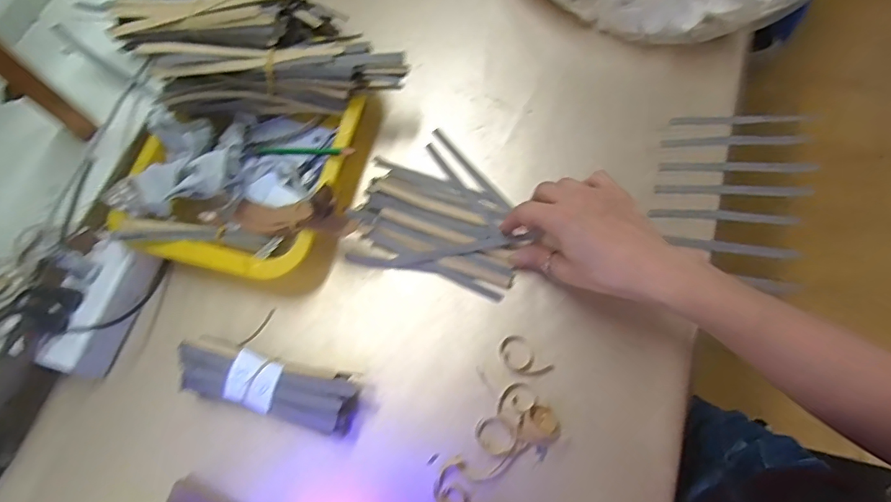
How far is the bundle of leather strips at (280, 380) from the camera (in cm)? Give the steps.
Opposite edges: (179, 358), (354, 411)
True size across the line of sight ~ 14.9 cm
Size in pixels = sqrt((354 - 179)**2 + (411 - 358)**2) = 183 px
Focal length ~ 500 px
Distance = focal length * true size / size in pixels = 500 * 14.9 / 183 = 40.7 cm
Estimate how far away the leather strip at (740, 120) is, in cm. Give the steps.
Opposite edges: (668, 122), (813, 117)
True size across the line of sight ~ 13.8 cm
Size in pixels = sqrt((813 - 668)**2 + (122 - 117)**2) = 145 px
Distance = focal length * true size / size in pixels = 500 * 13.8 / 145 = 47.6 cm
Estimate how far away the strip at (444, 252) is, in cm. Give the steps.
Opposite edges: (350, 261), (540, 238)
True size across the line of sight ~ 17.6 cm
Size in pixels = sqrt((540 - 350)**2 + (261 - 238)**2) = 191 px
Distance = focal length * true size / size in pixels = 500 * 17.6 / 191 = 46.1 cm
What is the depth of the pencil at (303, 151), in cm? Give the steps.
Opposite edges: (253, 151), (354, 151)
True size across the line of sight ~ 9.6 cm
Size in pixels = 354 - 253 = 101 px
Distance = focal length * true size / size in pixels = 500 * 9.6 / 101 = 47.5 cm
